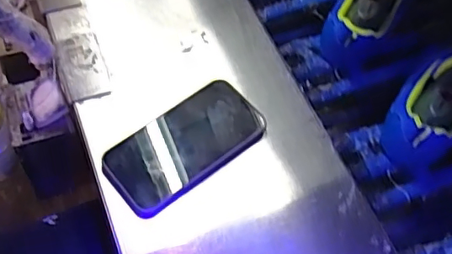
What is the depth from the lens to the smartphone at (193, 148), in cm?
53.8
